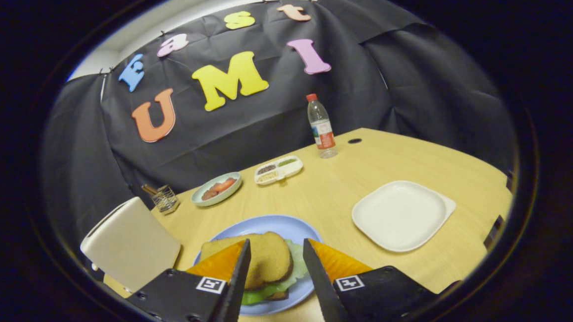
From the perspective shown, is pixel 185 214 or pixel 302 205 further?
pixel 185 214

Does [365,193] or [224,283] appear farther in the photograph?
[365,193]

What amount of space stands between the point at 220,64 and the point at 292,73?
1.337ft

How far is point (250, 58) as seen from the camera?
692mm

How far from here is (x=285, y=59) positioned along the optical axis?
2.362 feet

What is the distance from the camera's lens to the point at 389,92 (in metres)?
0.750

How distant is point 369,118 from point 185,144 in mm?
1069

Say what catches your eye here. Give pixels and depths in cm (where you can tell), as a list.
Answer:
- white wall strip [167, 23]
- pale wooden table [356, 187]: 30.8 cm

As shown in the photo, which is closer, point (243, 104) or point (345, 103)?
point (243, 104)

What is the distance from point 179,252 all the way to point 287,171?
0.400 metres

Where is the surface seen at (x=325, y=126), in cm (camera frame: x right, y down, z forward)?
(12.2, -12.4, 47.6)

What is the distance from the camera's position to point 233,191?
0.471 meters

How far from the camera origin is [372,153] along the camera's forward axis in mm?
456

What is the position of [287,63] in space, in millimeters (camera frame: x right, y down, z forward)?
(11, -623, 728)

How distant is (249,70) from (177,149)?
0.628 meters

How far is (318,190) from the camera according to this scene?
1.137 ft

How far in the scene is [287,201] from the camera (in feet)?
1.120

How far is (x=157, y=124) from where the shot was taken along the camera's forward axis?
67.0 centimetres
